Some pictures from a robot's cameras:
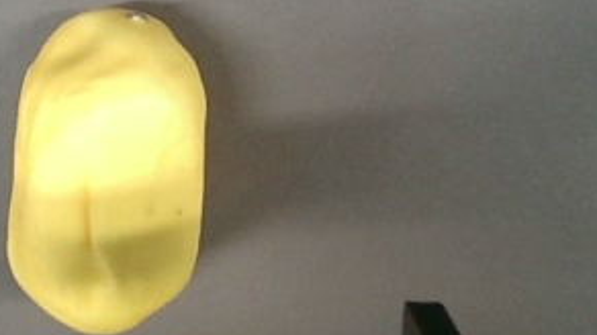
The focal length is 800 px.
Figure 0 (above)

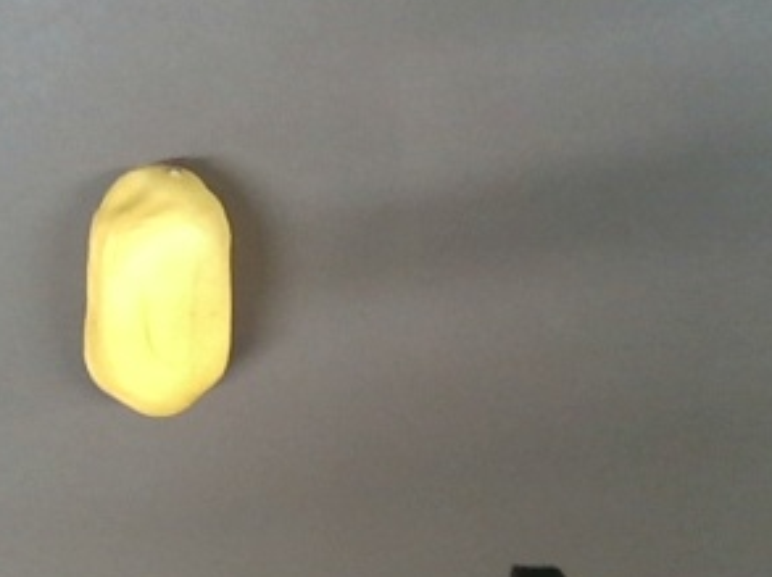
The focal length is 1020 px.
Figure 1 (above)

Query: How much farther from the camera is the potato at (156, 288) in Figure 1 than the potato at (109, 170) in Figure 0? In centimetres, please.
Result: 15.3 centimeters
